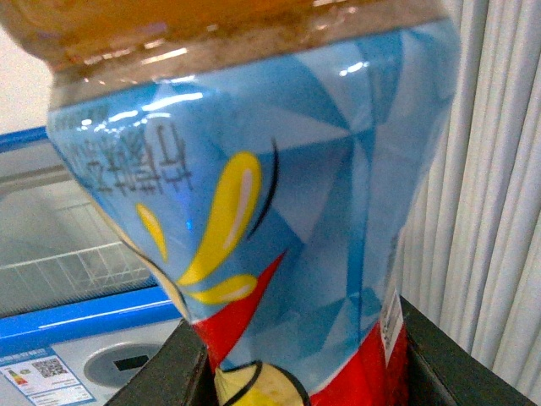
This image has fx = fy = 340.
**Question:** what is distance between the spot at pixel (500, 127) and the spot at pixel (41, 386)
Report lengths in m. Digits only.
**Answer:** 0.595

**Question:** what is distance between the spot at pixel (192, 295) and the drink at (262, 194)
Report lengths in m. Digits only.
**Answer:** 0.023

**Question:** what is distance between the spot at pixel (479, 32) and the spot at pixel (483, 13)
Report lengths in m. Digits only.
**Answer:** 0.018

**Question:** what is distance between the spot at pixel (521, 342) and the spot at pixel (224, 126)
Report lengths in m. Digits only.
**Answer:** 0.517

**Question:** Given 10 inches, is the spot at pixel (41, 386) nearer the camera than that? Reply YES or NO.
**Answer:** NO

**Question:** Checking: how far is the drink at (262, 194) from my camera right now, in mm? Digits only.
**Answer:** 54

